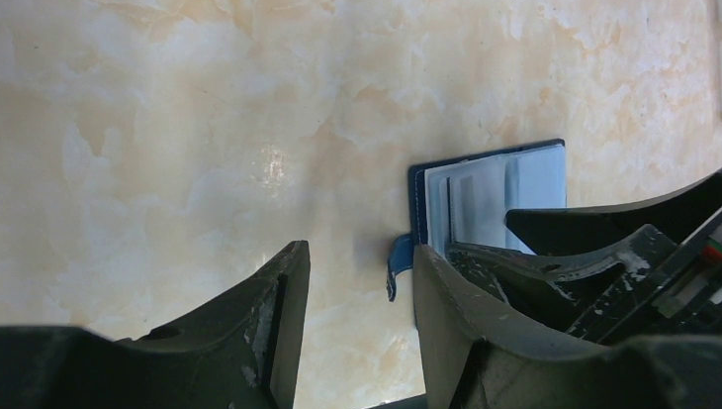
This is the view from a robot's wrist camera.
measured depth of the point at column 468, row 20 (cm) ... 25.7
sensor-to-point at column 383, row 286 distance (cm) ... 24.7
the point at column 116, row 184 distance from lens (cm) ... 16.3
true distance the point at column 64, row 78 to the point at column 383, row 286 (cm) ... 17.9
the point at column 425, row 297 → the point at column 468, row 20 length (cm) ... 20.3
camera-nearest of the point at column 426, row 137 and the point at column 64, row 78 ... point at column 64, row 78
